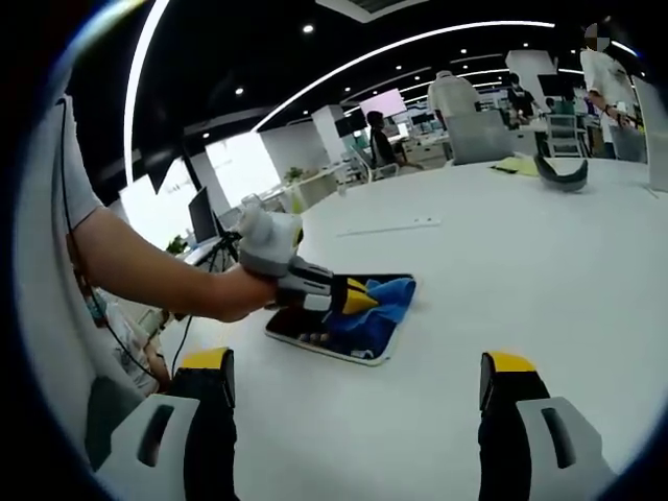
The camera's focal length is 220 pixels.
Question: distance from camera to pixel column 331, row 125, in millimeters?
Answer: 5215 mm

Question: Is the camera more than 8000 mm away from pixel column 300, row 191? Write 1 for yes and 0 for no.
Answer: 0

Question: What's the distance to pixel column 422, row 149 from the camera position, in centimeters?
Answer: 233.0 cm

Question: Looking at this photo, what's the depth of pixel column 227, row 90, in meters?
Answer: 2.490 m

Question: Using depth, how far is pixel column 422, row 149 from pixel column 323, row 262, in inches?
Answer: 95.9 in

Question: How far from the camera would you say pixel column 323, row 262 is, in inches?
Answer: 19.8 in

